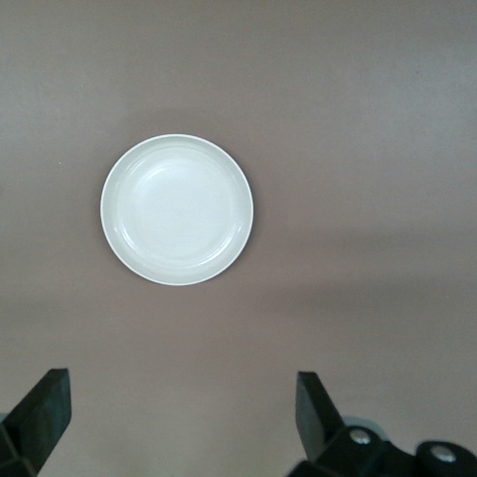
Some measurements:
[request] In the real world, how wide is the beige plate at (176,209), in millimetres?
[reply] Looks like 199 millimetres.
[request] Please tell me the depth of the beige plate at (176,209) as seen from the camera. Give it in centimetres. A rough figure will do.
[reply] Approximately 52 centimetres.
